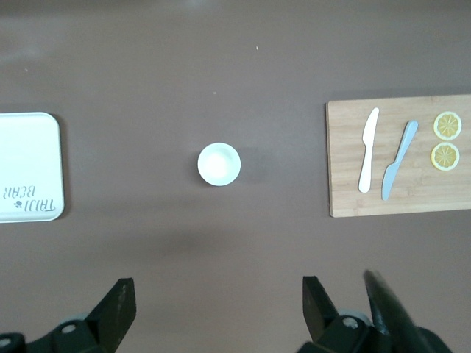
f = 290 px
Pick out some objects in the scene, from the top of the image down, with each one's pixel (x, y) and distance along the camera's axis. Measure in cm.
yellow lemon slice: [447, 125], 58.4 cm
light blue knife: [411, 129], 58.0 cm
yellow lemon slice: [444, 157], 58.6 cm
small white bowl: [218, 163], 52.7 cm
white tray: [31, 177], 57.8 cm
white knife: [364, 184], 58.3 cm
wooden cutting board: [418, 187], 58.7 cm

